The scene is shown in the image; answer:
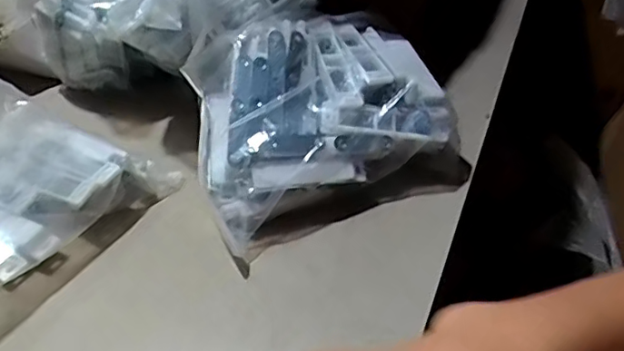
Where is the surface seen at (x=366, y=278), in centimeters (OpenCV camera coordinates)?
(3.6, 6.8, 38.8)

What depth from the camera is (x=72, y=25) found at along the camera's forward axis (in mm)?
490

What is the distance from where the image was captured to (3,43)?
537 mm

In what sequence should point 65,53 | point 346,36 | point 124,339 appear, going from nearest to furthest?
point 124,339 < point 346,36 < point 65,53

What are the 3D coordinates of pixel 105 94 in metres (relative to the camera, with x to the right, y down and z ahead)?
(-0.196, -0.077, 0.558)

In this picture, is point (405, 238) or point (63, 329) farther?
point (405, 238)

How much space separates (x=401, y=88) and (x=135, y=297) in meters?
0.233

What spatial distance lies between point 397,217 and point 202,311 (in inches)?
5.92

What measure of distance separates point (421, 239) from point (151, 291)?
186 millimetres

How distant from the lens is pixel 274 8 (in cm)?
45.6

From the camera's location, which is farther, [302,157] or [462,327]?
[302,157]

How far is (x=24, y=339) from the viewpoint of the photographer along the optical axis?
35.9 cm

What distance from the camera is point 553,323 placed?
256 mm

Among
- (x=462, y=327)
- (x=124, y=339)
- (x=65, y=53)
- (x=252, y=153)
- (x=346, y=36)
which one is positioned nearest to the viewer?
(x=462, y=327)

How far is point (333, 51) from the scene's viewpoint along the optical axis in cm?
45.1

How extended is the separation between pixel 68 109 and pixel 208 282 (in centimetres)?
26.1

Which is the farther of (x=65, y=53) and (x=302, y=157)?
(x=65, y=53)

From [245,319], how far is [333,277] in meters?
0.064

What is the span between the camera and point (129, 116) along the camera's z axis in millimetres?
534

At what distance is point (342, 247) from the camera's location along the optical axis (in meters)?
0.406

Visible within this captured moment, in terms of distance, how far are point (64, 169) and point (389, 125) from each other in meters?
0.239

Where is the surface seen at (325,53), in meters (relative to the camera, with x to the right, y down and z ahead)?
(0.010, -0.094, 0.449)

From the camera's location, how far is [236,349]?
0.352 metres
